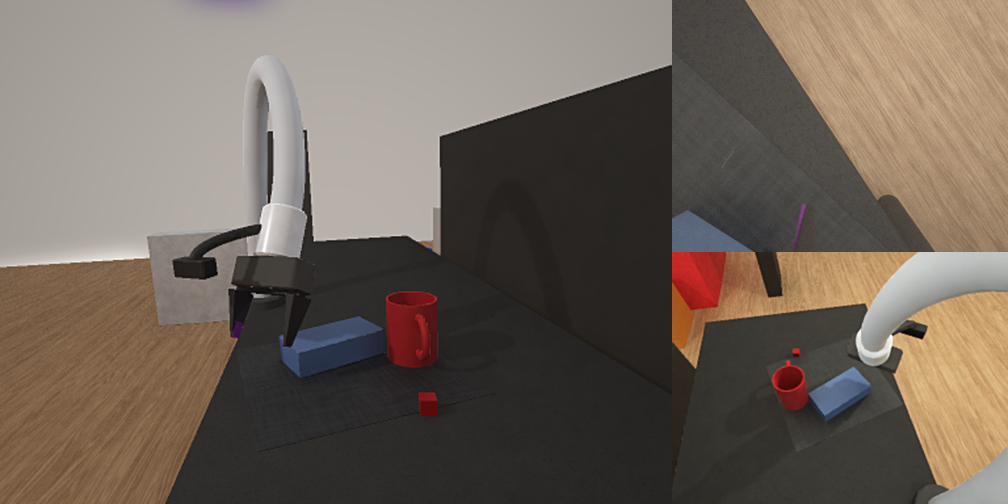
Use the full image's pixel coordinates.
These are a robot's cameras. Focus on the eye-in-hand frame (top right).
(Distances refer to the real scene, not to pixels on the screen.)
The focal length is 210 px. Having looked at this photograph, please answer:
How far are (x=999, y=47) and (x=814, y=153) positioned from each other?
886mm

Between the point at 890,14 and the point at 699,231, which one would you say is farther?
the point at 890,14

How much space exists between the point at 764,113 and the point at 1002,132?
867 millimetres

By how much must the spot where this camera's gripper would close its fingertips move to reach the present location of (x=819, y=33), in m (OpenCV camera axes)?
(-0.017, -0.372, 0.670)

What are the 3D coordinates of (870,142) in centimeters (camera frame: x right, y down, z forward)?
(11.0, 5.8, 75.6)

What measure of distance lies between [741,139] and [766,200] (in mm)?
45

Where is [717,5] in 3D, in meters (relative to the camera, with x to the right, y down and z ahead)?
(-0.083, -0.081, 0.143)

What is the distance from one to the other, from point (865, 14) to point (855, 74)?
219 millimetres

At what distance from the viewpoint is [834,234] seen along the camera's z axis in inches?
5.51

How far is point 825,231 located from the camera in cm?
14.0

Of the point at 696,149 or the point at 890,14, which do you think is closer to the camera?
the point at 696,149

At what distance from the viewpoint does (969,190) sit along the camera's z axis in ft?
2.449

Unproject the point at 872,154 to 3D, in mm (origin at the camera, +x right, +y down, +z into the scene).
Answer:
(116, 105, 756)

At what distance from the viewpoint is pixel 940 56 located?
74.8cm

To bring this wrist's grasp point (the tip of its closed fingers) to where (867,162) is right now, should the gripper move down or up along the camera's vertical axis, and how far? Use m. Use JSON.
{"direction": "down", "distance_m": 0.096}

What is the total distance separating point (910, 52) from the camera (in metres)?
0.751

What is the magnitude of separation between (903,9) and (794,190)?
80.8 centimetres

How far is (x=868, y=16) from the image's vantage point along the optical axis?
29.74 inches

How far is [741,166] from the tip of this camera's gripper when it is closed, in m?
0.053

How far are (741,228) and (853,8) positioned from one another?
0.795m

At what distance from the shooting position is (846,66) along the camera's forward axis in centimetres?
75.8

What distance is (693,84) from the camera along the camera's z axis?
0.467 ft

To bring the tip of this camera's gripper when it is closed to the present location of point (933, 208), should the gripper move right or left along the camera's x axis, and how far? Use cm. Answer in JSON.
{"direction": "right", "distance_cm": 39.2}

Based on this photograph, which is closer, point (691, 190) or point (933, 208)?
point (691, 190)

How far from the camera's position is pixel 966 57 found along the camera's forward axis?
0.746 m
